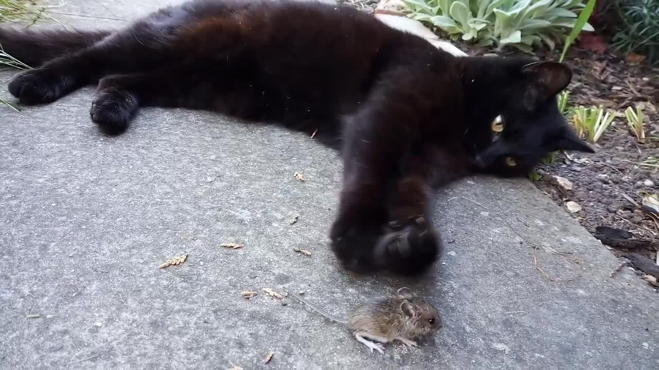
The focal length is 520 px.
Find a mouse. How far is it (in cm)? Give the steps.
Location: (388, 318)
Edge pixels: (289, 292), (441, 320)
Size in pixels = √((441 − 289)² + (320 − 292)²) = 155 px
Actual size ≈ 13.0 cm
Distance = focal length × actual size ÷ size in pixels = 520 × 13.0 ÷ 155 = 43.6 cm
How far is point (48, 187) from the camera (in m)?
0.536
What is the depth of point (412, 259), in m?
0.456
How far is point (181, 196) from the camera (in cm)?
55.6
